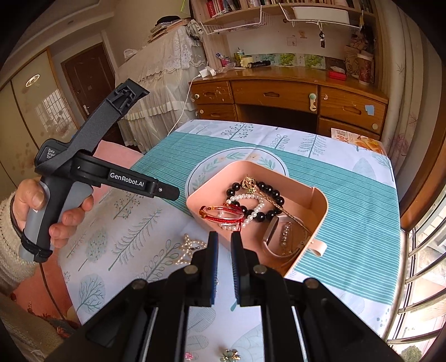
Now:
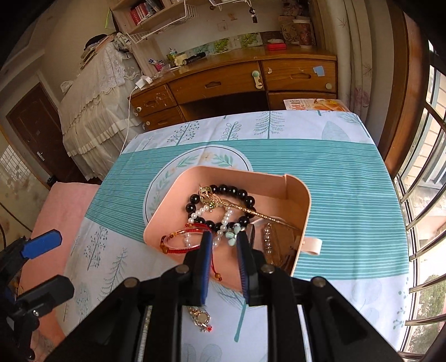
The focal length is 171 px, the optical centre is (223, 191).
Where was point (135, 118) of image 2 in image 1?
[190, 103]
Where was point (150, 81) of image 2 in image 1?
[213, 74]
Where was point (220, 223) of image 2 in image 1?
[252, 210]
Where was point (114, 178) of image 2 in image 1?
[163, 150]
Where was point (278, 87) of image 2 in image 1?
[330, 114]
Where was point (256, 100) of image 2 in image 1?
[307, 120]
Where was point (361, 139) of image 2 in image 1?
[386, 181]
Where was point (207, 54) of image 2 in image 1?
[272, 64]
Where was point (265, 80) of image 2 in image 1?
[319, 105]
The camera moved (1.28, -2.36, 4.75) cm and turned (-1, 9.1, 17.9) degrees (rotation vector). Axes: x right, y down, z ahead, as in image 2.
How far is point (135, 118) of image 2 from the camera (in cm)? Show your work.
Match in image 1: (190, 103)
Lens distortion: too large to triangulate
Depth ≈ 104.4 cm
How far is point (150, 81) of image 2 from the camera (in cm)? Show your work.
Match in image 1: (213, 74)
Lens distortion: too large to triangulate
Depth ≈ 82.2 cm
